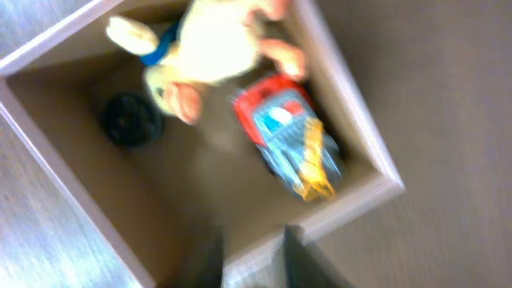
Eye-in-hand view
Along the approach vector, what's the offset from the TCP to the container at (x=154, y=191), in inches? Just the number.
5.7

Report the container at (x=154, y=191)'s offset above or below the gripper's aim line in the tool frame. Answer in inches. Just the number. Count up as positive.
-3.3

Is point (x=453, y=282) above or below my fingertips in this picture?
below

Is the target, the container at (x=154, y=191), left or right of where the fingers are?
left

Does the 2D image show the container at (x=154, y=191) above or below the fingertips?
above

